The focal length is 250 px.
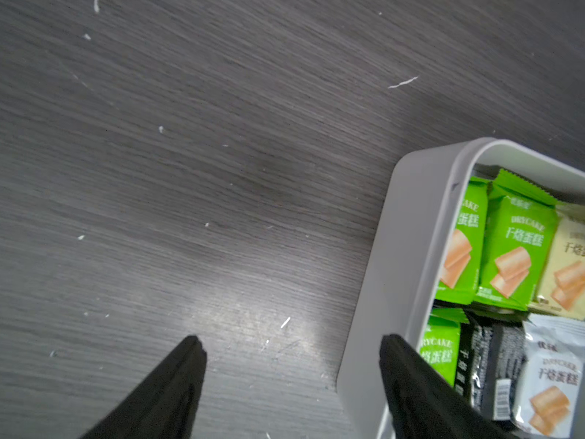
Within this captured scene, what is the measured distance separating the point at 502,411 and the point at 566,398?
56 mm

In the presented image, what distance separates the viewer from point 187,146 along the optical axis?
0.467 ft

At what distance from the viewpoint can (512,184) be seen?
6.23 inches

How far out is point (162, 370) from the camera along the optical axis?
7.5cm

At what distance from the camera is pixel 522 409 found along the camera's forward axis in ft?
0.566

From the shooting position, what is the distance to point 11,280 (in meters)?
0.130

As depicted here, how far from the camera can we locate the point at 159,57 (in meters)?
0.134

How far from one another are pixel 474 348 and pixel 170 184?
0.214m

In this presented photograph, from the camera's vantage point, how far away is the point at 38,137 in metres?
0.125

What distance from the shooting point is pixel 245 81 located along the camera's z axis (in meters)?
0.146

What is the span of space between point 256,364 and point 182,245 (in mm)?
89

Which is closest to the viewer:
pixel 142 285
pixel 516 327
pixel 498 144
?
pixel 498 144

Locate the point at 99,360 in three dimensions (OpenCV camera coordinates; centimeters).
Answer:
(-11.5, 7.8, 14.4)

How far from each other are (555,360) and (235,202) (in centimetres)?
24.1

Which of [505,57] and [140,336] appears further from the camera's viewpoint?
[505,57]

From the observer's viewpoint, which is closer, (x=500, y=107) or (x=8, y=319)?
(x=8, y=319)

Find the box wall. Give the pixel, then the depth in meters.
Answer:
(397,266), 0.146 meters

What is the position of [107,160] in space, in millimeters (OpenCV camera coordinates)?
(-105, -31, 134)
